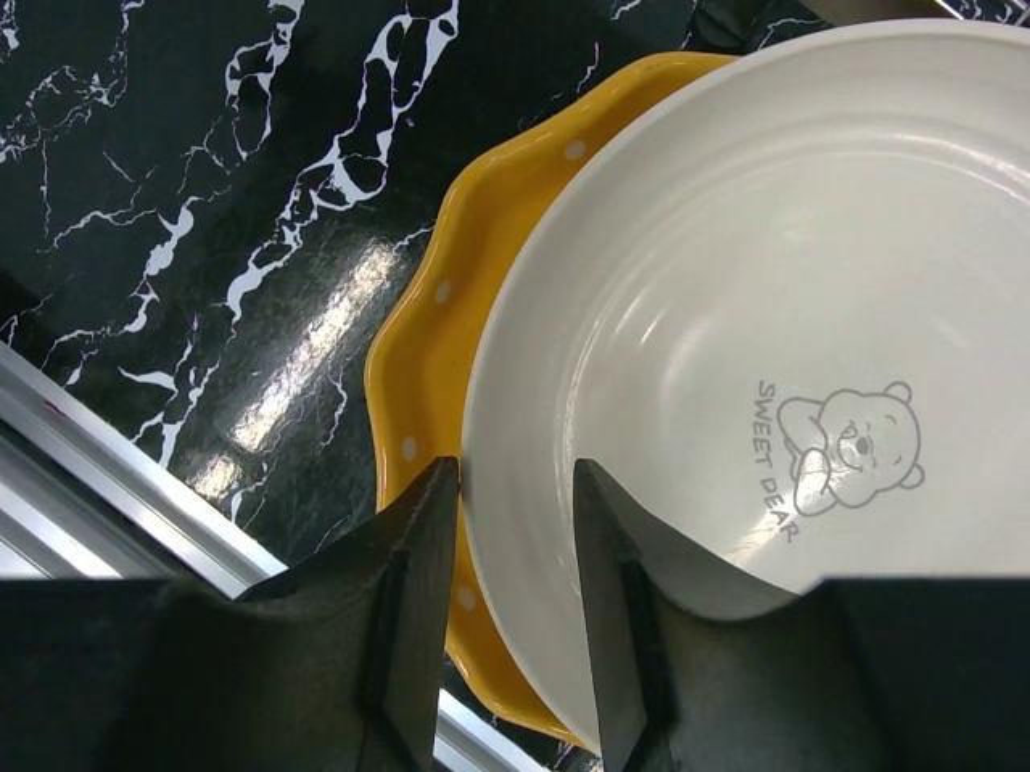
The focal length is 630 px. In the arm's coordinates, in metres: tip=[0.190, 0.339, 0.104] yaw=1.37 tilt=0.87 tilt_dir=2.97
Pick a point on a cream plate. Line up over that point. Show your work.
Cream plate: pixel (773, 290)
Going straight down, the gripper lands at: (515, 472)
Gap right in the image ≈ 0.065 m
Gap up in the image ≈ 0.045 m
Image right, in the arm's axes = (cos(yaw), sin(yaw)) = (cos(1.37), sin(1.37)) = (0.199, 0.980)
Image up, in the arm's axes = (-sin(yaw), cos(yaw)) = (-0.980, 0.199)
Move = gap right · image right + gap up · image up = 0.065 · (0.199, 0.980) + 0.045 · (-0.980, 0.199) = (-0.031, 0.073) m
New position = tip + move = (0.190, 0.339) + (-0.031, 0.073) = (0.159, 0.412) m
Length of the move = √((-0.031)² + 0.073²) = 0.079 m
Lined up before moving (within 0.02 m)? 0.079 ≥ 0.02, so no
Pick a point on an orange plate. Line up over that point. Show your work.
Orange plate: pixel (422, 322)
Going straight down, the gripper lands at: (515, 472)
Gap right in the image ≈ -0.023 m
Gap up in the image ≈ 0.036 m
Image right, in the arm's axes = (cos(yaw), sin(yaw)) = (cos(1.37), sin(1.37)) = (0.199, 0.980)
Image up, in the arm's axes = (-sin(yaw), cos(yaw)) = (-0.980, 0.199)
Move = gap right · image right + gap up · image up = -0.023 · (0.199, 0.980) + 0.036 · (-0.980, 0.199) = (-0.040, -0.015) m
New position = tip + move = (0.190, 0.339) + (-0.040, -0.015) = (0.150, 0.324) m
Length of the move = √((-0.040)² + (-0.015)²) = 0.043 m
Lined up before moving (within 0.02 m)? 0.043 ≥ 0.02, so no
